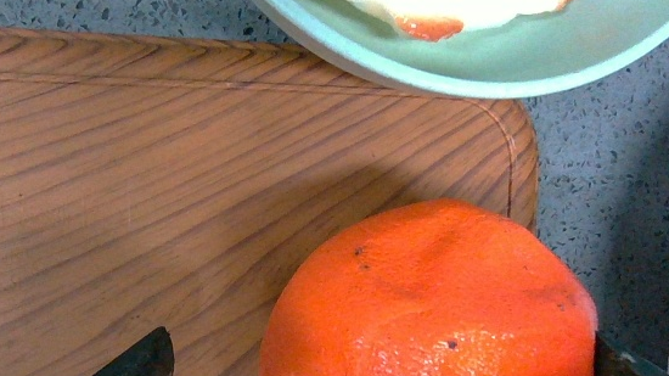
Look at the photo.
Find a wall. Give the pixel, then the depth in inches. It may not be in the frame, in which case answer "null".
null
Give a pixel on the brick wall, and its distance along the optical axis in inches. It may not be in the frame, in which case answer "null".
null
